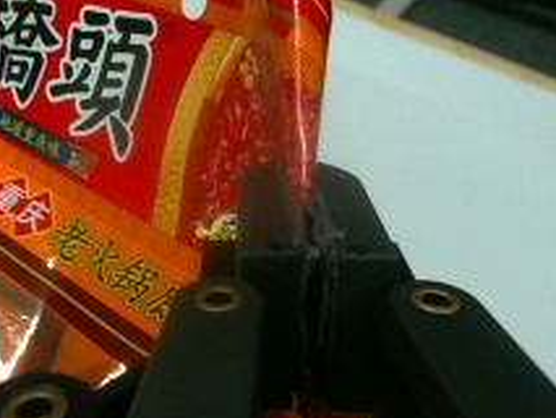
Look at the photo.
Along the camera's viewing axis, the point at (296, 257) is 7.8 cm out.
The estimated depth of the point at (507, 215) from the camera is 32.5 cm.
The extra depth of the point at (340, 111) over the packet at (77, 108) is 21.4 cm.
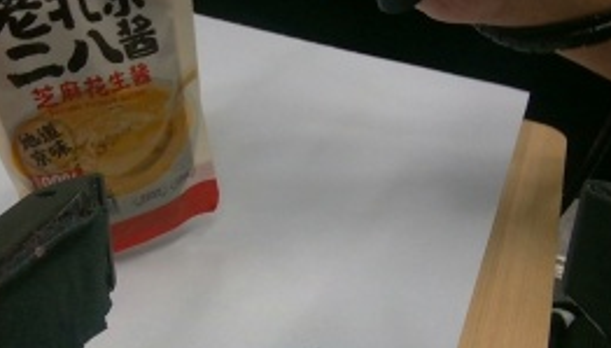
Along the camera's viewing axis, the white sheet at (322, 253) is 28.1 cm out.
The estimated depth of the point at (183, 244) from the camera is 27.5 cm.
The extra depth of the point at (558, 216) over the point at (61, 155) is 16.4 cm.
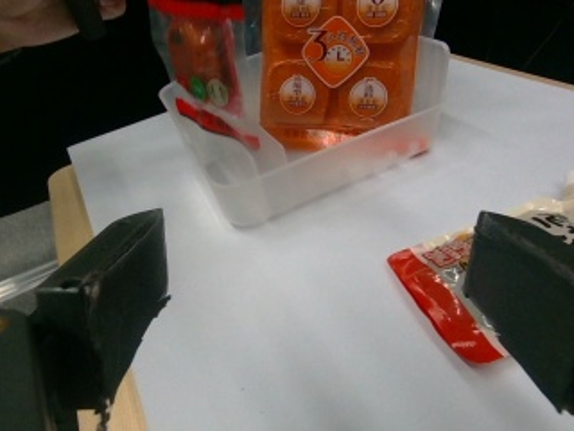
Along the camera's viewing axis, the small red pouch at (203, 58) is 27.4 cm out.
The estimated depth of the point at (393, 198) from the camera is 33.2 cm.
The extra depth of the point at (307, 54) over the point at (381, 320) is 12.0 cm.
